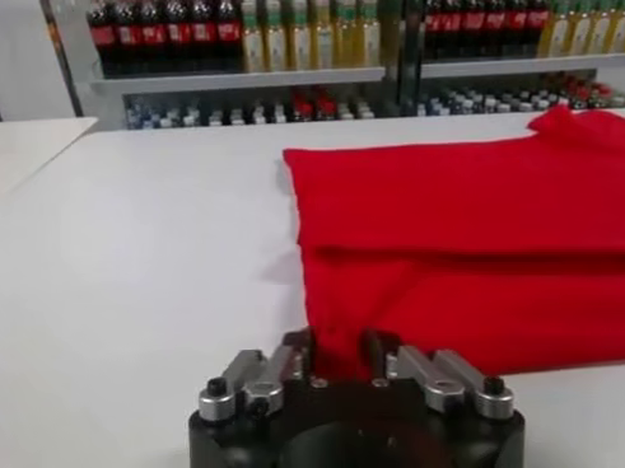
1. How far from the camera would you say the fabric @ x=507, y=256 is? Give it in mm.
About 307 millimetres.
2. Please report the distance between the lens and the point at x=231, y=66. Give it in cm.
About 129.3 centimetres.
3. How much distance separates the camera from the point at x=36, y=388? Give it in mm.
About 229 millimetres.
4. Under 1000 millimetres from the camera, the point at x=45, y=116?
No.
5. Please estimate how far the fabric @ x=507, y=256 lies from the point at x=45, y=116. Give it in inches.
About 83.6 inches.
